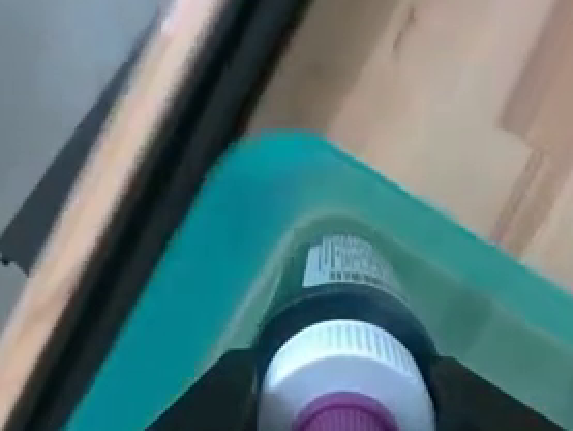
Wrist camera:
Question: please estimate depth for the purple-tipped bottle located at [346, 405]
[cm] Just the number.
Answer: 8.9

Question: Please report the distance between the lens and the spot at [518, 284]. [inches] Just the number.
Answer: 8.0

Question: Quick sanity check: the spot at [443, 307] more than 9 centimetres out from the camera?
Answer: Yes

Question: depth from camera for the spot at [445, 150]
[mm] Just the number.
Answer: 214

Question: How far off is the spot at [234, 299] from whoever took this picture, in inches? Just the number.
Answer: 8.6

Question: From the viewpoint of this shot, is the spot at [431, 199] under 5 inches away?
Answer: No

